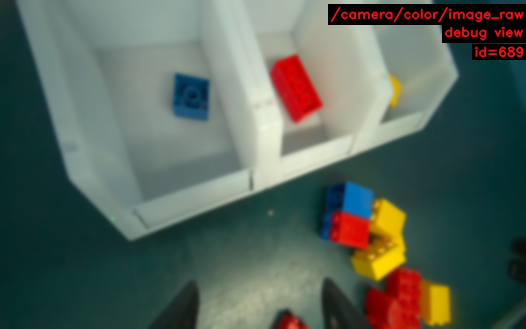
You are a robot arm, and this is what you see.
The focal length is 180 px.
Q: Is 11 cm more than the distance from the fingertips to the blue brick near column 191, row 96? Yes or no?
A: No.
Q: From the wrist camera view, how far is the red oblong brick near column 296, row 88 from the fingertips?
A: It's 18.6 cm.
